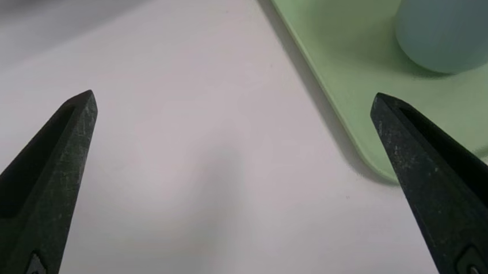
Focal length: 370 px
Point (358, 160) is 0.0 cm above the table.
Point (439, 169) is 15.6 cm above the table.
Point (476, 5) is 8.2 cm above the table.
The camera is 25.0 cm above the table.
